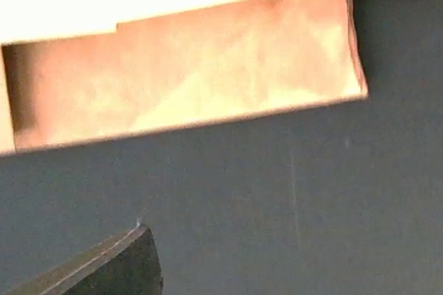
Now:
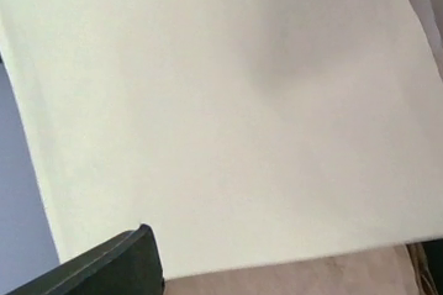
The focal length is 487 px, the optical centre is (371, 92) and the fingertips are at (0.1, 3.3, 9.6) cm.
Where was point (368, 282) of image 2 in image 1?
[303, 21]
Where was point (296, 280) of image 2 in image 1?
[232, 30]
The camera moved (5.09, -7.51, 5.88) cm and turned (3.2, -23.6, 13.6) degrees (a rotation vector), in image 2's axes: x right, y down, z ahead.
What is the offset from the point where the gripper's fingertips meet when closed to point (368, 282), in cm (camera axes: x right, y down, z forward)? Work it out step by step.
In image 1: (303, 21)
Lens distortion: small
Corrected for the turn = (303, 21) rotated by (-3.2, 23.6, -13.6) degrees = (493, 41)
Parallax in y = 41 - 282 = -241 px
Pixels from centre = 41 - 92 = -51 px
Depth = (focal length · move down - pixels from centre · move ahead) / parallax = (487 · (-7.51) - (-51) · 5.88) / (-241) = (-3657.37 - (-299.88)) / (-241) = -3357.49 / (-241) = 13.9 cm
Right of the camera = (x - centre x) · depth / focal length = (368 - 371) · 13.9 / 487 = -0.1 cm
Down from the camera = (y - centre y) · depth / focal length = (282 - 92) · 13.9 / 487 = 5.4 cm
Offset = (right, down, depth) - fingertips = (-0.1, 5.4, 13.9) - (0.1, 3.3, 9.6) = (-0.2, 2.1, 4.3) cm
Would the fingertips close on that exact spot? no
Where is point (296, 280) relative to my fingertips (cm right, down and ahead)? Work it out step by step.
In image 1: (232, 30)
Lens distortion: small
Corrected for the turn = (232, 30) rotated by (-3.2, 23.6, -13.6) degrees = (428, 69)
Parallax in y = 69 - 280 = -211 px
Pixels from centre = 69 - 92 = -23 px
Depth = (focal length · move down - pixels from centre · move ahead) / parallax = (487 · (-7.51) - (-23) · 5.88) / (-211) = (-3657.37 - (-135.24)) / (-211) = -3522.13 / (-211) = 16.7 cm
Right of the camera = (x - centre x) · depth / focal length = (296 - 371) · 16.7 / 487 = -2.6 cm
Down from the camera = (y - centre y) · depth / focal length = (280 - 92) · 16.7 / 487 = 6.4 cm
Offset = (right, down, depth) - fingertips = (-2.6, 6.4, 16.7) - (0.1, 3.3, 9.6) = (-2.7, 3.1, 7.1) cm
Would the fingertips close on that exact spot? no
